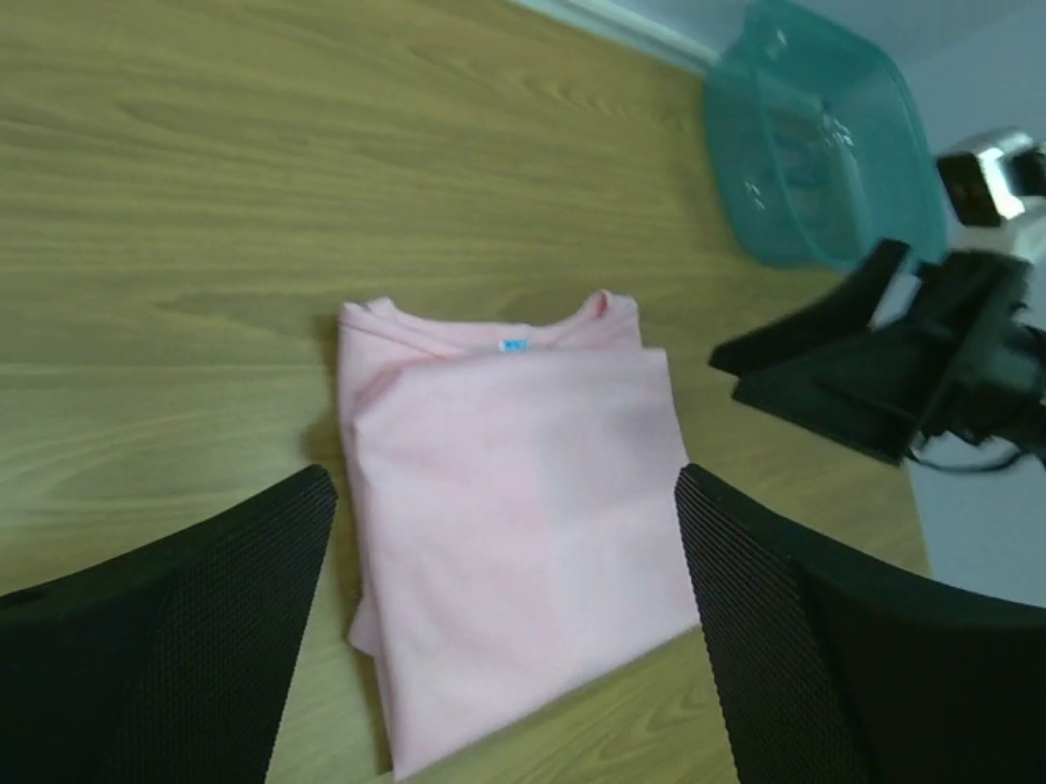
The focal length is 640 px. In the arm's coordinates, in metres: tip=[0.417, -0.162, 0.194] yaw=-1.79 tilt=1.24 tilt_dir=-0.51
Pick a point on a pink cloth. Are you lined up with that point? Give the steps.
Pink cloth: pixel (514, 466)
Spot straight below the gripper: (259, 516)
Error right in the image ≈ 0.127 m
Error up in the image ≈ 0.031 m
Image right, in the arm's axes = (cos(yaw), sin(yaw)) = (cos(-1.79), sin(-1.79)) = (-0.217, -0.976)
Image up, in the arm's axes = (-sin(yaw), cos(yaw)) = (0.976, -0.217)
Move = error right × image right + error up × image up = 0.127 × (-0.217, -0.976) + 0.031 × (0.976, -0.217) = (0.003, -0.131) m
Target = tip + move = (0.417, -0.162) + (0.003, -0.131) = (0.420, -0.293) m
Distance to move = √(0.003² + (-0.131)²) = 0.131 m
Lined up (within 0.02 m)? 0.131 ≥ 0.02, so no
